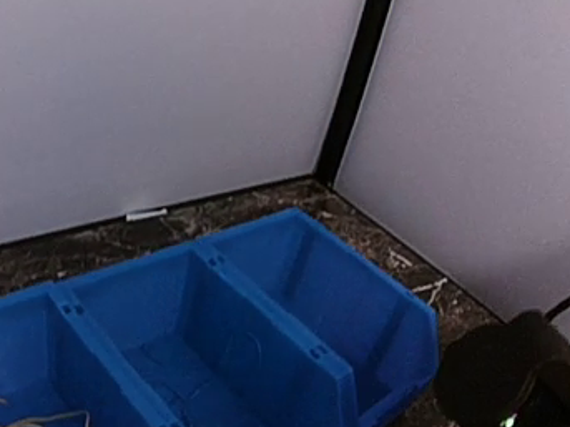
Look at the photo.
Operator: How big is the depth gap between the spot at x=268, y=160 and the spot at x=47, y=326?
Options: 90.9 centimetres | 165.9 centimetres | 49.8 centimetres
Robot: 49.8 centimetres
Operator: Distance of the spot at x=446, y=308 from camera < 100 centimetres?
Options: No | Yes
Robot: Yes
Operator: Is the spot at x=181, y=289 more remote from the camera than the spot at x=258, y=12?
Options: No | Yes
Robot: No
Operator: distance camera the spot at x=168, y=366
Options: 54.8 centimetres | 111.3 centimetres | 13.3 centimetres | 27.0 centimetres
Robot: 54.8 centimetres
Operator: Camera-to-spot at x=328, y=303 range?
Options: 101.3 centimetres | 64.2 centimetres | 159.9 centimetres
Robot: 64.2 centimetres
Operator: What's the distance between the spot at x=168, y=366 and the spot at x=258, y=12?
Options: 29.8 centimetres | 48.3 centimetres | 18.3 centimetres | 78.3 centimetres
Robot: 48.3 centimetres
